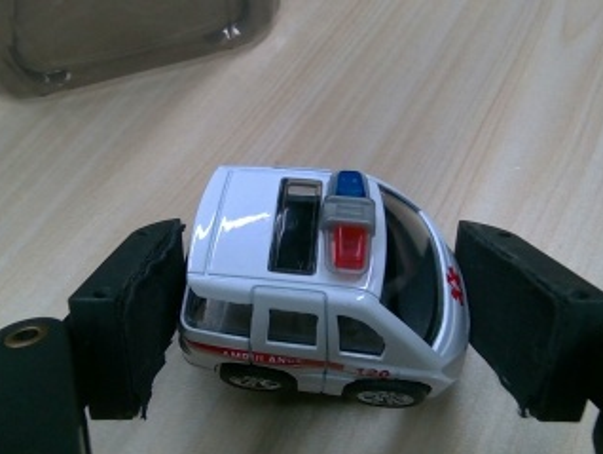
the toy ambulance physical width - 5.7 cm.
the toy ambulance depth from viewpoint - 7.5 cm.
